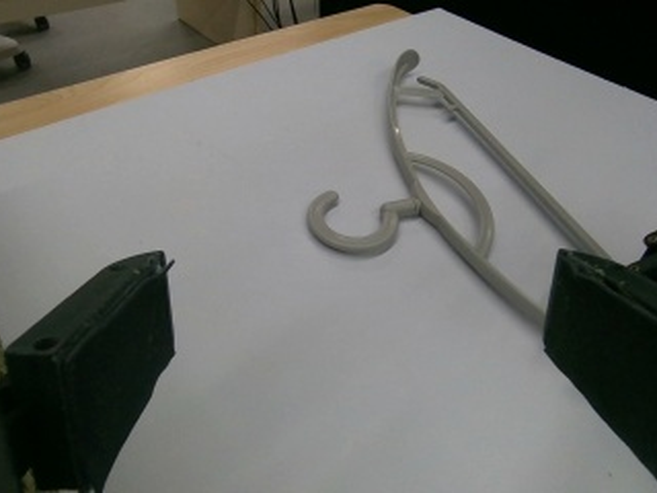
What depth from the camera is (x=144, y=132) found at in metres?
0.37

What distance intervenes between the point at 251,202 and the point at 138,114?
15.6cm

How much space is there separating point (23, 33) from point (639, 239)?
7.173 feet

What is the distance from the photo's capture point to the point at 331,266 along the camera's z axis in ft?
0.96

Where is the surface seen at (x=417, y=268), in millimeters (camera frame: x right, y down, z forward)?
(59, 14, 299)

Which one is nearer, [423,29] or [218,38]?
[423,29]

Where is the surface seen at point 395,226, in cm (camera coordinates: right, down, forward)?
(4.7, -1.4, 31.9)

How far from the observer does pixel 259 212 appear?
0.32 metres

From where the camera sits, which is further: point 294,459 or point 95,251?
point 95,251

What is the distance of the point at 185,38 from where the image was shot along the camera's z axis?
1.81 m

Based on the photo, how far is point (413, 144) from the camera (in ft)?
1.31

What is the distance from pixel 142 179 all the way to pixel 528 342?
289mm

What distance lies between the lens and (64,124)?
1.217ft

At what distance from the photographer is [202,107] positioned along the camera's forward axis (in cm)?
40.7

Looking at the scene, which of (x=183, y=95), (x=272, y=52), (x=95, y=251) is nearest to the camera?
(x=95, y=251)

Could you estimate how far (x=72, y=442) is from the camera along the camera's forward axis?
2.45 inches

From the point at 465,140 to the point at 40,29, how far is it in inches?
80.00
